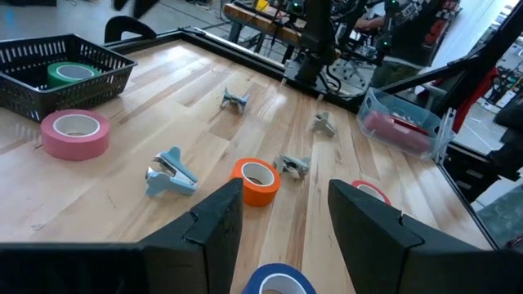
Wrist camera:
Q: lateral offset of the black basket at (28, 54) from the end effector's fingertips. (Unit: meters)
left by 0.323 m

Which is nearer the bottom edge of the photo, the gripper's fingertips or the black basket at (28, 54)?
the gripper's fingertips

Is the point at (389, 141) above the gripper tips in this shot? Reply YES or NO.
YES

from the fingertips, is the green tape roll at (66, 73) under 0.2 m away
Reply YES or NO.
NO

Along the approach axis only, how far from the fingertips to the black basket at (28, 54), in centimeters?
27.0 cm

